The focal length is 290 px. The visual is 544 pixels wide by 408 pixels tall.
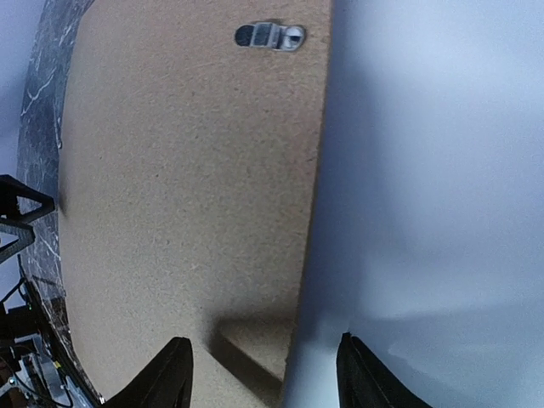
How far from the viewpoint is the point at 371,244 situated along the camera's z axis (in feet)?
0.308

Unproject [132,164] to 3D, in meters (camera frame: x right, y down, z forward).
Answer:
(-0.071, -0.022, 0.145)

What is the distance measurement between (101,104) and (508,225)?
22.8 centimetres

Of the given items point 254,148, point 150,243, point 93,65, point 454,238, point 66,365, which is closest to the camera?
point 454,238

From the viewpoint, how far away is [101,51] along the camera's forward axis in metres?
0.179

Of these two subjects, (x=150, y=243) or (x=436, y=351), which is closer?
(x=436, y=351)

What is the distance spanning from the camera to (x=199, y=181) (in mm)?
114

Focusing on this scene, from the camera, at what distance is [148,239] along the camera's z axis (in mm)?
140

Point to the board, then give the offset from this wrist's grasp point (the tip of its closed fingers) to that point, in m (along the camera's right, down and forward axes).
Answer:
[188,188], offset (-0.032, -0.059, 0.024)

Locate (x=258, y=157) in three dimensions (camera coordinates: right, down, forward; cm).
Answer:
(-0.2, -1.6, 9.8)

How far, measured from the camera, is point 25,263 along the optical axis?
478 mm

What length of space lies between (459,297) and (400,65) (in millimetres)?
79

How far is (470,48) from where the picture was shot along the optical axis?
0.068 m

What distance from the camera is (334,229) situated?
101mm

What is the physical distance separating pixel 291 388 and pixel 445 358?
0.226ft

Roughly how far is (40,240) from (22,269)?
1.038 ft

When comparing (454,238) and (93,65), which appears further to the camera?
(93,65)

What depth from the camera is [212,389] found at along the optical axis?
12.3cm
